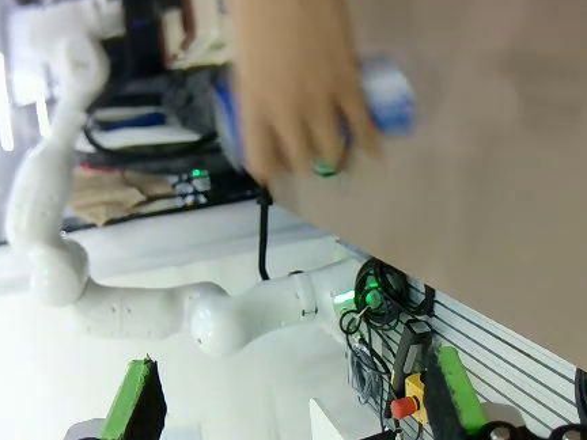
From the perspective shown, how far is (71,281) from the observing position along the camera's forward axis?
85.6cm

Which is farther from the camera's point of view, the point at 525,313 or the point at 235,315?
the point at 235,315

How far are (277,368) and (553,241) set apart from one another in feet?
5.545

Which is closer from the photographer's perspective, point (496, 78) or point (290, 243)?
point (496, 78)

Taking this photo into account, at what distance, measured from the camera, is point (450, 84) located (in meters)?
0.468

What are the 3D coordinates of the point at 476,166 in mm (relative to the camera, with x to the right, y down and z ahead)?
(178, -52, 457)

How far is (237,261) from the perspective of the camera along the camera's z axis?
1.861 metres

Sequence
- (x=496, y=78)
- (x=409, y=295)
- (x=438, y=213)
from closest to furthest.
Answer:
1. (x=496, y=78)
2. (x=438, y=213)
3. (x=409, y=295)

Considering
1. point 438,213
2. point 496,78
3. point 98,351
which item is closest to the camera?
point 496,78

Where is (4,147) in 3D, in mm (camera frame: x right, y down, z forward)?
(-1745, -436, 2627)

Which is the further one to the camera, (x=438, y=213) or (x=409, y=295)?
(x=409, y=295)

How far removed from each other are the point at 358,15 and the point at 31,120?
265.7 centimetres

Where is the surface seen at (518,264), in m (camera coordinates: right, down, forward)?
(0.207, 0.041, 0.423)

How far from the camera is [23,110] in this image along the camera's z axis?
264.3 centimetres

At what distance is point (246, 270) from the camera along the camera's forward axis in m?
1.879

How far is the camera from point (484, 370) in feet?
2.246

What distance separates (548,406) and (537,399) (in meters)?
0.021

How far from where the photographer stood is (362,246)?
0.739 m

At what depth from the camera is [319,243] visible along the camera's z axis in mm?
1822

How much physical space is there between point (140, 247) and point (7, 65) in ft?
5.660

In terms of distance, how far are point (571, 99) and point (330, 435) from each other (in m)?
1.044

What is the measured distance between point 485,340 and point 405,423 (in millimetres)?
314

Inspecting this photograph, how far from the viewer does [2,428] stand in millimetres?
1730
